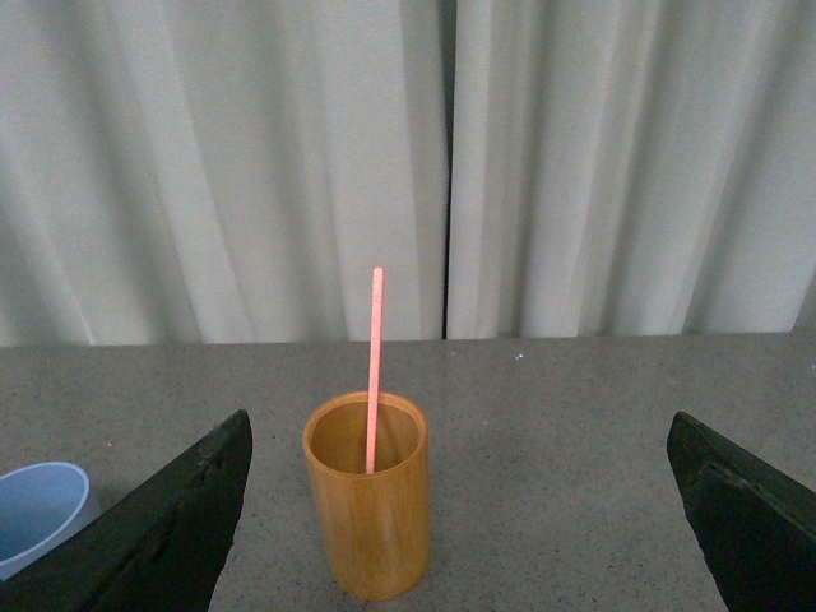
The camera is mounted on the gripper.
Q: What is the distance that the fingertips are from the blue cup, in inches? Just the number.
A: 15.0
